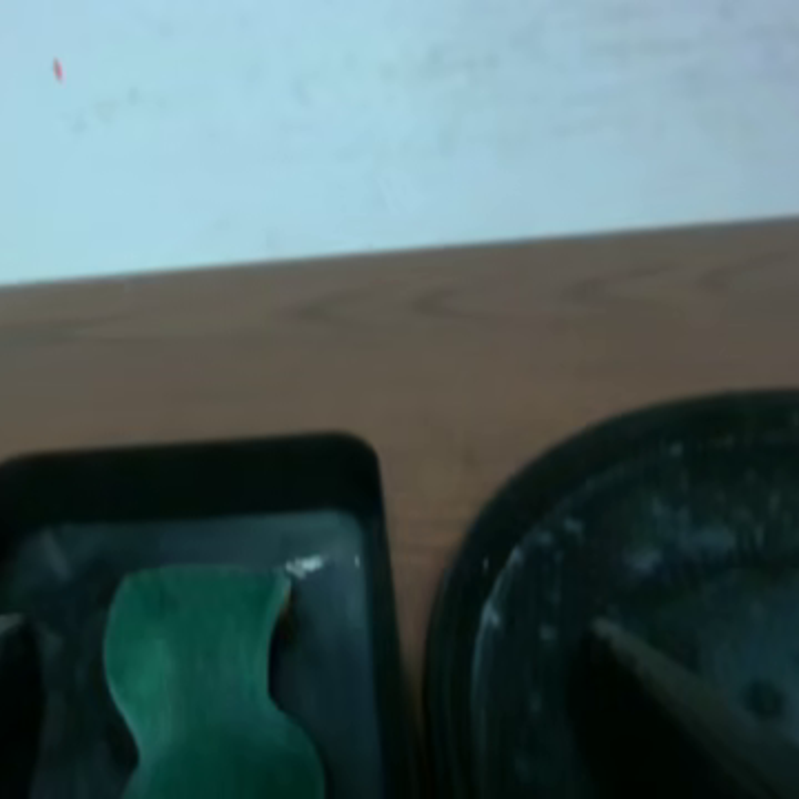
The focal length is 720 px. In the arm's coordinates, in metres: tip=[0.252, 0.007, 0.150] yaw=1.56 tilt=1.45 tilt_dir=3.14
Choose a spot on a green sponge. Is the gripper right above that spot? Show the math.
Green sponge: pixel (225, 751)
Spot straight below the gripper: below the image
Error right in the image ≈ -0.037 m
Error up in the image ≈ 0.069 m
Image right, in the arm's axes = (cos(yaw), sin(yaw)) = (cos(1.56), sin(1.56)) = (0.011, 1.000)
Image up, in the arm's axes = (-sin(yaw), cos(yaw)) = (-1.000, 0.011)
Move = error right · image right + error up · image up = -0.037 · (0.011, 1.000) + 0.069 · (-1.000, 0.011) = (-0.069, -0.036) m
New position = tip + move = (0.252, 0.007) + (-0.069, -0.036) = (0.183, -0.029) m
Length of the move = √((-0.069)² + (-0.036)²) = 0.078 m
Lined up (within 0.02 m)? 0.078 ≥ 0.02, so no
